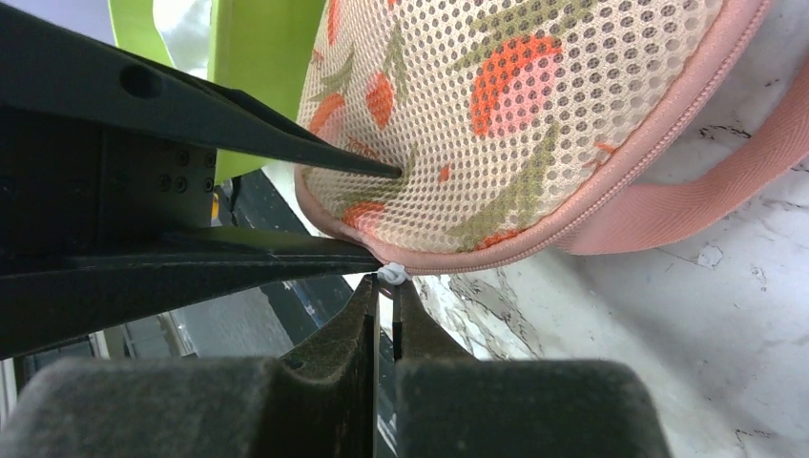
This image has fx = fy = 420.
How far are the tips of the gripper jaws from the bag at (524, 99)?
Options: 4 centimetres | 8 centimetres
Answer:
8 centimetres
